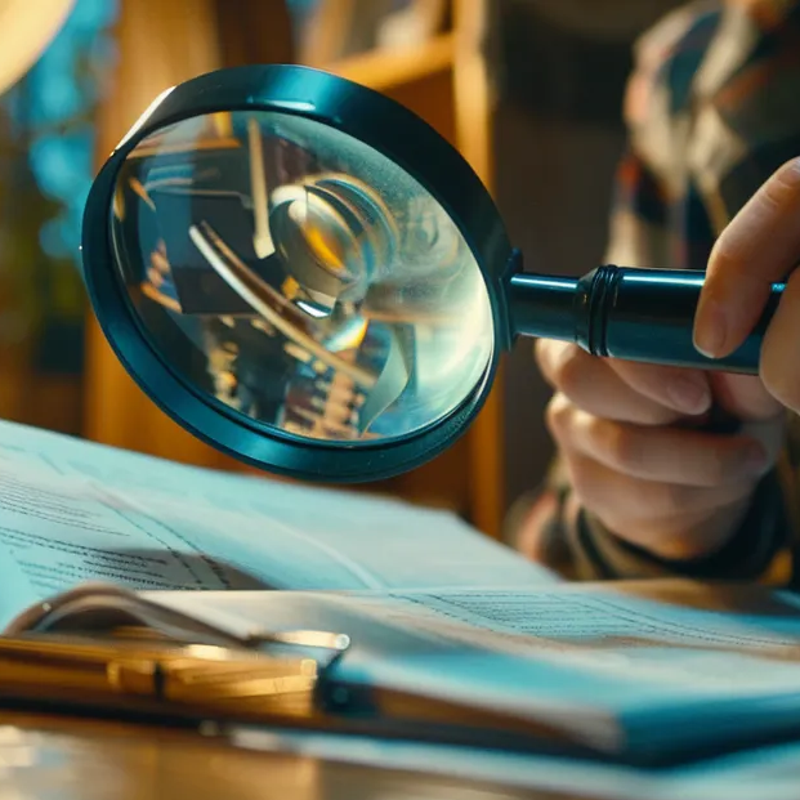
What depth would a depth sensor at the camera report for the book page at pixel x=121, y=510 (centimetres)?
Approx. 49.6 cm.
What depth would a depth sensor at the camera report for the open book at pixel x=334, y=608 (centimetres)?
Approx. 39.2 cm.
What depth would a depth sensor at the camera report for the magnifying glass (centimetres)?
Approx. 47.1 cm.
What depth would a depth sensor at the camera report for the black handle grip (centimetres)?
Approx. 44.0 cm.
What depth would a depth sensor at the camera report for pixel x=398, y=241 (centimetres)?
Approx. 45.9 cm.
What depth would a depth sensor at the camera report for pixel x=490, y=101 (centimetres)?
Approx. 106.2 cm.
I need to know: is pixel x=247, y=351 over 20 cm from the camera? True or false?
True.
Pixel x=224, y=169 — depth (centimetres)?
Approx. 46.6 cm.
